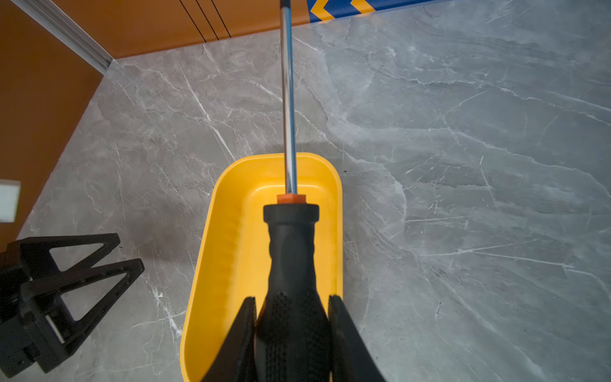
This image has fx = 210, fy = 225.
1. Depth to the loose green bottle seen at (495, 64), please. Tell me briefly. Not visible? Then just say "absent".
absent
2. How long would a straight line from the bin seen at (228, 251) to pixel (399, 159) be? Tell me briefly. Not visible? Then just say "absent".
I get 26.4 cm.
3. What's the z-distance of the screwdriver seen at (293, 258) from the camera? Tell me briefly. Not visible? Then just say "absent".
That's 8.3 cm.
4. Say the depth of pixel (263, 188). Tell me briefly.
Roughly 33.0 cm from the viewpoint.
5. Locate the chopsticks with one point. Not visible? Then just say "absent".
absent
